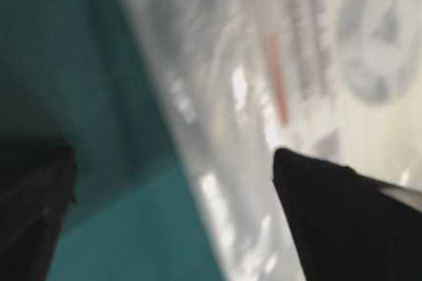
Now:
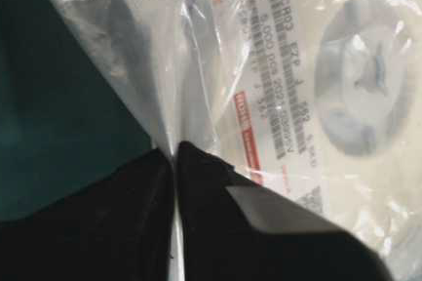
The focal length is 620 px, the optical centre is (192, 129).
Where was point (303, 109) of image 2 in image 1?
[326, 56]
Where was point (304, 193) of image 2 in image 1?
[324, 135]
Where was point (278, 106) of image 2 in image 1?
[304, 52]
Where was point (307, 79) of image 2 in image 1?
[330, 27]
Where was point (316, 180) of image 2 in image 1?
[335, 124]
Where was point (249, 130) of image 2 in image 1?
[279, 69]
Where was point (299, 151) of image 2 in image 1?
[322, 95]
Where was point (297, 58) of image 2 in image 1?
[322, 6]
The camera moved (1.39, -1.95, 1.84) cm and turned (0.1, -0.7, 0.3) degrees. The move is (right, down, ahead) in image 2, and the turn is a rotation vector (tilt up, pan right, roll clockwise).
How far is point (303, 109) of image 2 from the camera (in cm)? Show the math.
In image 1: (326, 56)
Lens distortion: small
Corrected for the turn = (326, 56) rotated by (-0.1, 0.7, -0.3) degrees = (334, 56)
Shift in y = 56 − 109 = -53 px
Pixels from centre = 56 − 129 = -73 px
Depth = (focal length × move down − pixels from centre × move ahead) ÷ shift = (620 × (-1.95) − (-73) × 1.84) ÷ (-53) = (-1209 − (-134.32)) ÷ (-53) = -1074.68 ÷ (-53) = 20.3 cm
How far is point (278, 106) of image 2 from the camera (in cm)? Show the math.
In image 1: (304, 52)
Lens distortion: small
Corrected for the turn = (304, 52) rotated by (-0.1, 0.7, -0.3) degrees = (311, 52)
Shift in y = 52 − 106 = -54 px
Pixels from centre = 52 − 129 = -77 px
Depth = (focal length × move down − pixels from centre × move ahead) ÷ shift = (620 × (-1.95) − (-77) × 1.84) ÷ (-54) = (-1209 − (-141.68)) ÷ (-54) = -1067.32 ÷ (-54) = 19.8 cm
